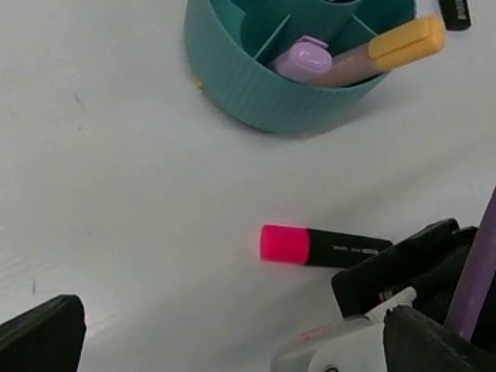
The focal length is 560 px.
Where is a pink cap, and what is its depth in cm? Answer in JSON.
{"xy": [284, 245], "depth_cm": 40.0}
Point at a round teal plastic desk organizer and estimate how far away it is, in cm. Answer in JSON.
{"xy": [251, 6], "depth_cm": 39.3}
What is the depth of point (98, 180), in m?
0.39
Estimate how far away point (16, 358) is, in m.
0.11
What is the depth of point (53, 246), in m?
0.37
